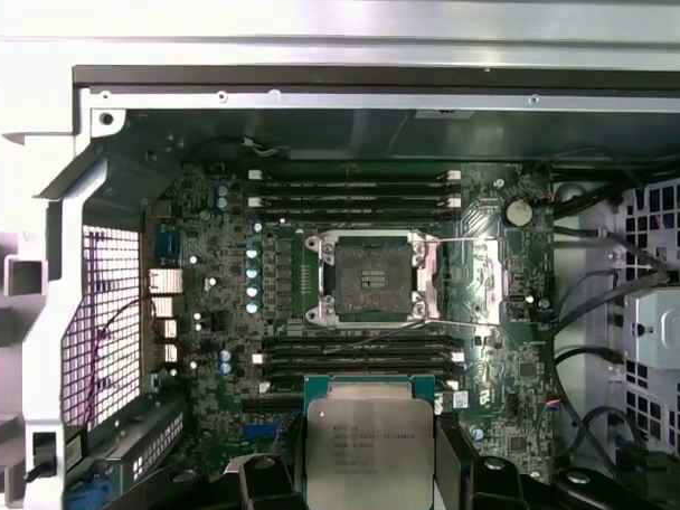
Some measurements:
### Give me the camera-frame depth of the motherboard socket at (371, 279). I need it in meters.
It's 0.342 m away.

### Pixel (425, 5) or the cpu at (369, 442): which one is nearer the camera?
The cpu at (369, 442) is the nearer one.

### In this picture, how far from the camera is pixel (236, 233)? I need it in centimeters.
The depth is 34.3 cm.

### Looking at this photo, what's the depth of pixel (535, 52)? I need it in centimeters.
I'd estimate 19.5 cm.

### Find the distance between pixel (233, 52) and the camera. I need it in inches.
I'd say 7.5 in.

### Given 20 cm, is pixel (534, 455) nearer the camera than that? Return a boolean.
false

